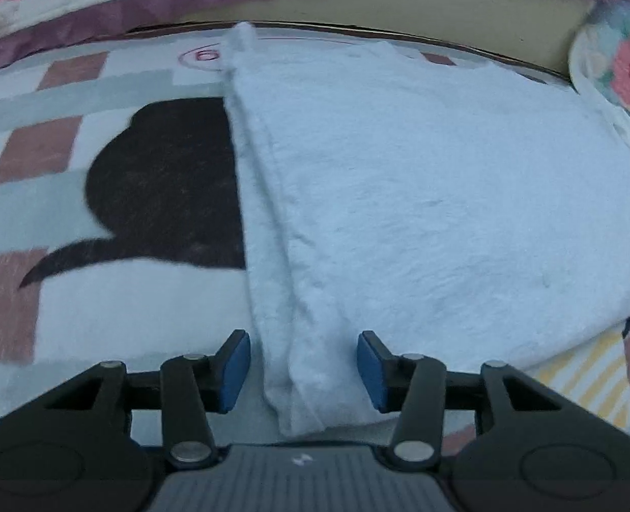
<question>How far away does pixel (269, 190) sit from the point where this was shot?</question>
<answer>That's 8.4 in.</answer>
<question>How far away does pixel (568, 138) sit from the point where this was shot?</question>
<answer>That's 13.9 in.</answer>
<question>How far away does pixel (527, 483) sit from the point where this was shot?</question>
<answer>That's 1.9 in.</answer>
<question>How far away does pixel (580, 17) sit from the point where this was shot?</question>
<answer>That's 17.2 in.</answer>
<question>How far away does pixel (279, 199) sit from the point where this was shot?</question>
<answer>That's 8.1 in.</answer>
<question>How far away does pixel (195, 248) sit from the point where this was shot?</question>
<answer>That's 7.6 in.</answer>
